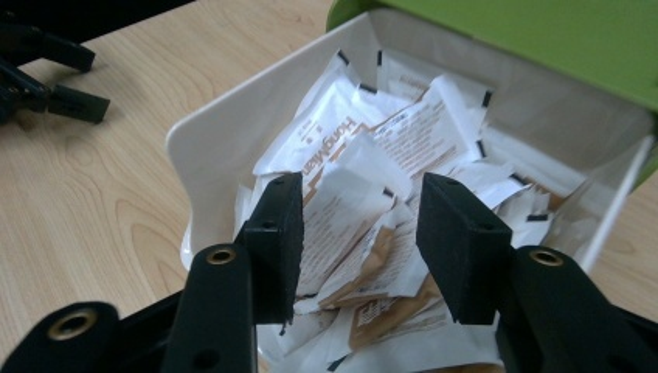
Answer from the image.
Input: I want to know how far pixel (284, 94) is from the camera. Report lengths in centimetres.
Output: 16.8 cm or so.
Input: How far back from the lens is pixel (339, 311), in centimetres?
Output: Roughly 14.1 cm from the viewpoint.
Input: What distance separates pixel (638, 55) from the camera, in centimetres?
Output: Roughly 12.9 cm from the viewpoint.
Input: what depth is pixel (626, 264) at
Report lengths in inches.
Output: That's 8.3 in.
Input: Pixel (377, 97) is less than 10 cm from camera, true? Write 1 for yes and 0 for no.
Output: 0
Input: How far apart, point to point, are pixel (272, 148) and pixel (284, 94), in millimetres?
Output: I get 28 mm.
